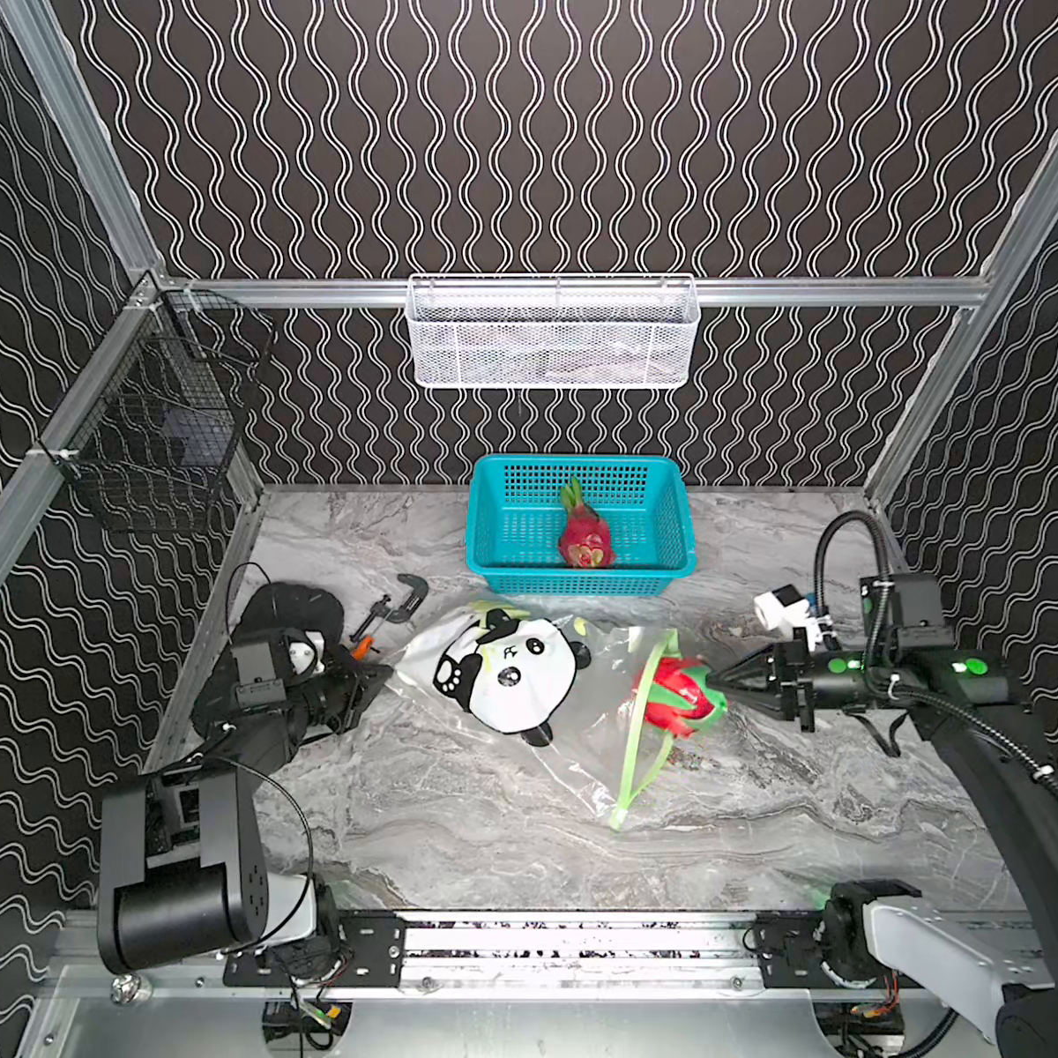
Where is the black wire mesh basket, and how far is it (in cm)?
(157, 426), 96.7 cm
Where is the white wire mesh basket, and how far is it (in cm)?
(597, 330), 103.6 cm
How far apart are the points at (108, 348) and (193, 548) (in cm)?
35.2
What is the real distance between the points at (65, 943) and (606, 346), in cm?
102.8
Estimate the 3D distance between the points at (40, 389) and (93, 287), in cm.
18.7
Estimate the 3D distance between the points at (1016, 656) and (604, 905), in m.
0.658
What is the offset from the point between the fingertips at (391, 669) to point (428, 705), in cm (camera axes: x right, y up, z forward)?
5.4, -4.8, -1.0
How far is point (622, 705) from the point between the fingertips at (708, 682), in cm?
10.6
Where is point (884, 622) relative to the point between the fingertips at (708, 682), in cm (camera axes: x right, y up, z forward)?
14.2, 7.1, -8.0
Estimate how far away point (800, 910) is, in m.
0.794
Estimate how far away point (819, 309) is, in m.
0.999
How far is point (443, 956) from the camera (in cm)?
77.1
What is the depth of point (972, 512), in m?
0.999
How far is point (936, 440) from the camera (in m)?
1.105
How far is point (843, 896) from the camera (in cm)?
69.0
